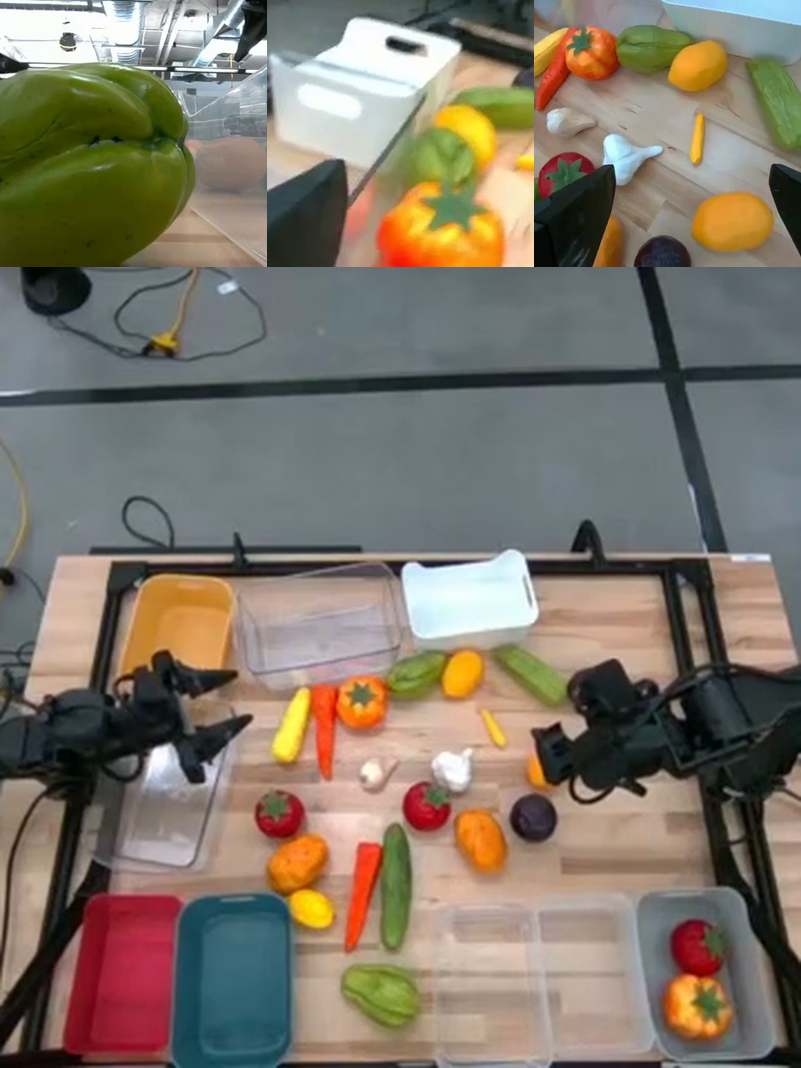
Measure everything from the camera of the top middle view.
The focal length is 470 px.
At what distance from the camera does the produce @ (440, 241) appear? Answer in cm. 28.0 centimeters
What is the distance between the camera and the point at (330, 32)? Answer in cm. 359.2 centimeters
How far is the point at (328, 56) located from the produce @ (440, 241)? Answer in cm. 32.6 centimeters
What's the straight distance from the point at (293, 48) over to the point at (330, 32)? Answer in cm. 47.9 centimeters
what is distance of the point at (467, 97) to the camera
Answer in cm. 52.5 centimeters
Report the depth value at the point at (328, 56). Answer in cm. 54.7 centimeters
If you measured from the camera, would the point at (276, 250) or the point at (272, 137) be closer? The point at (276, 250)
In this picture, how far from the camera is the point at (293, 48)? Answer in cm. 319.7 centimeters
